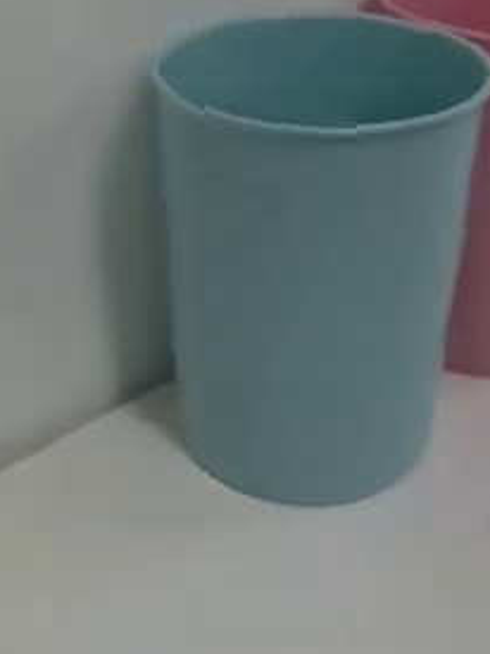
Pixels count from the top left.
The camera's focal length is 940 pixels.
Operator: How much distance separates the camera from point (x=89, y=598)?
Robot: 47.6cm
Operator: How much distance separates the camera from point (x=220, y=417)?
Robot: 49.4cm
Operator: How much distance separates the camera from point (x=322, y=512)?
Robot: 52.4cm
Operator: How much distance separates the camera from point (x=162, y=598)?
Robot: 47.8cm
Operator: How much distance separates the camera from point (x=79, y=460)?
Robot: 55.3cm
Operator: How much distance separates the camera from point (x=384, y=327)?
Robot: 45.6cm
